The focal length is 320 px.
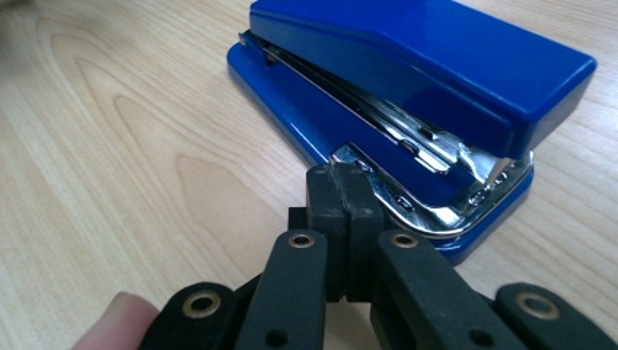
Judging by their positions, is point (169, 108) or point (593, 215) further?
point (169, 108)

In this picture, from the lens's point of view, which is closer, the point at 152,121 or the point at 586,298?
the point at 586,298

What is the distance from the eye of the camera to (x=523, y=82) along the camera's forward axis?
0.075 m

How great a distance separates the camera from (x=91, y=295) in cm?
10.9

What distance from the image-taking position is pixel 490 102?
0.244 feet

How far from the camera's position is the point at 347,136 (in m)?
0.100

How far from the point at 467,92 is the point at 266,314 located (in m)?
0.061

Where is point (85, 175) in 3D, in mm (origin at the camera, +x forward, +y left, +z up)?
(137, 97, 0)

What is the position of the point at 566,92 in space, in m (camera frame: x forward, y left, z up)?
(0.073, -0.060, 0.019)

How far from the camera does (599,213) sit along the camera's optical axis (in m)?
0.101

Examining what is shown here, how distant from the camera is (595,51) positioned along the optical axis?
0.451 ft

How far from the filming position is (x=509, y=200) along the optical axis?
0.100 m

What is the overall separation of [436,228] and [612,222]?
65mm

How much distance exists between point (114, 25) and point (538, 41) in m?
0.224

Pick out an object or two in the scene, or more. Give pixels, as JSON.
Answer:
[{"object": "stapler", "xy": [439, 66]}]

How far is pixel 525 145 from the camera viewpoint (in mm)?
75

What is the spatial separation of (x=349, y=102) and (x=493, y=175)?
51 millimetres

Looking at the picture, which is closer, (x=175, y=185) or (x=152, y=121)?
(x=175, y=185)
